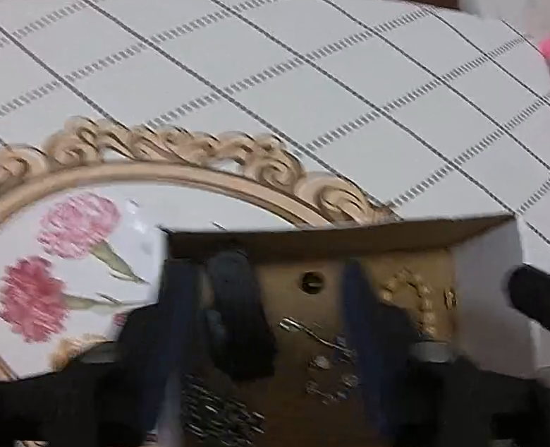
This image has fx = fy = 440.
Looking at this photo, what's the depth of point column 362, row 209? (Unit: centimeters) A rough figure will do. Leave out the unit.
26

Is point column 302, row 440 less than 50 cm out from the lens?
Yes.

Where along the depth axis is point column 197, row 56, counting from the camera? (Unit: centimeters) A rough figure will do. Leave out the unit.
27

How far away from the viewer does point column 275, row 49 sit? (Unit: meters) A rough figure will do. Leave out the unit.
0.28

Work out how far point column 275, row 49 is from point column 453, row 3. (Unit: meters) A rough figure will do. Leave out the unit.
0.90

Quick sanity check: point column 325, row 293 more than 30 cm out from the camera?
No.

